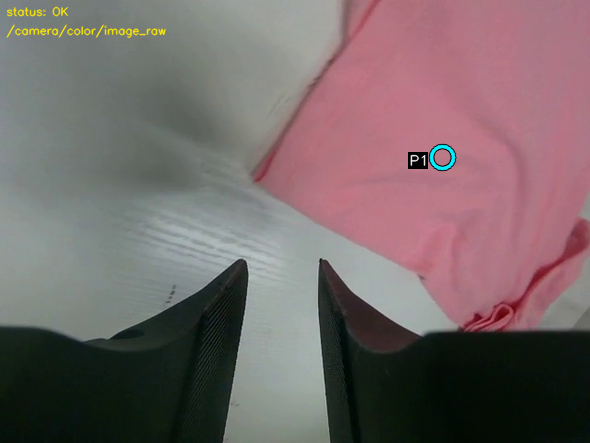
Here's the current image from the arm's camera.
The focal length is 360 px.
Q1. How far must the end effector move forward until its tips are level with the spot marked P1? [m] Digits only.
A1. 0.107

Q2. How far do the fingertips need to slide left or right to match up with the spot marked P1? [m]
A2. right by 0.104

